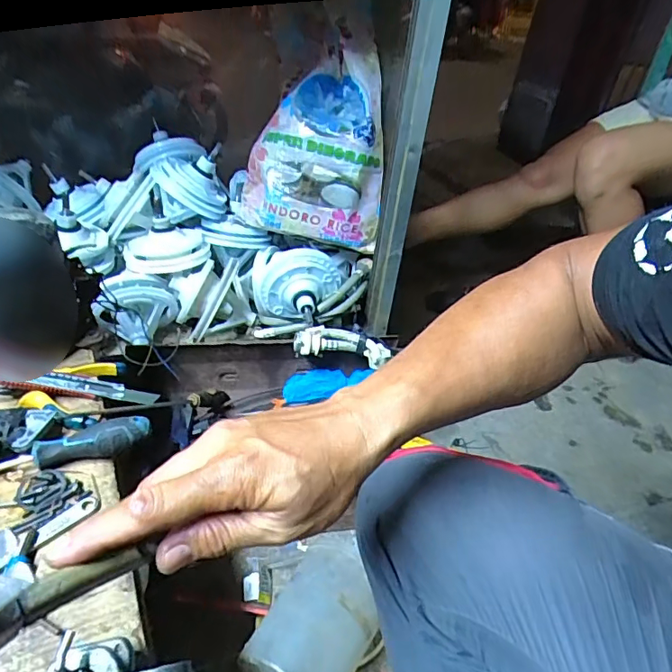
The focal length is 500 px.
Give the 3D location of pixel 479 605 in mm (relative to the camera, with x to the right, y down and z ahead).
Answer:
(107, 202, 377)

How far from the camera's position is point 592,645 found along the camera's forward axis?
37.2cm

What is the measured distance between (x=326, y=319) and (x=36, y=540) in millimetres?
551

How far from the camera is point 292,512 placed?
0.262 m

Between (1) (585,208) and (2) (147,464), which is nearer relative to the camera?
(2) (147,464)

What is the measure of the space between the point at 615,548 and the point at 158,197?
0.848m

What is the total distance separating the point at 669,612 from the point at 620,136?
36.20 inches

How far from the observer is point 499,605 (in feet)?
1.234

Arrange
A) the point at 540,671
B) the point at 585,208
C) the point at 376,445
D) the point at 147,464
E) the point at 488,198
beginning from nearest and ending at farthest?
1. the point at 376,445
2. the point at 540,671
3. the point at 147,464
4. the point at 585,208
5. the point at 488,198

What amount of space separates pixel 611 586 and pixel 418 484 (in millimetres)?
165

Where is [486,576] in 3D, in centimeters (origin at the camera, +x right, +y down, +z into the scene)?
(11.4, 18.2, 38.0)

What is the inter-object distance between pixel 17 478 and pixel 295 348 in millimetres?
429

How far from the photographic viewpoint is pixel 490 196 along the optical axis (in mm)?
1151

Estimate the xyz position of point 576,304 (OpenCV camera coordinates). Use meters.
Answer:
(0.177, -0.023, 0.372)

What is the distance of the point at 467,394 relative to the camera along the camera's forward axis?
0.336 m

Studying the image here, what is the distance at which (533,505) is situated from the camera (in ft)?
1.367

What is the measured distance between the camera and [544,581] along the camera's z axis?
0.381 m

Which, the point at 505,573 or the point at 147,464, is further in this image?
the point at 147,464

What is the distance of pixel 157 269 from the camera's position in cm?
87.6

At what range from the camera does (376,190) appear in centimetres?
88.8

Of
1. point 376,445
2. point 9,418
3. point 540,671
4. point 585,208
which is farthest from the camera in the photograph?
point 585,208

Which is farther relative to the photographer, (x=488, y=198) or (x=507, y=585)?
(x=488, y=198)

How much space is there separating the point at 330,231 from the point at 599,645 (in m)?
0.690
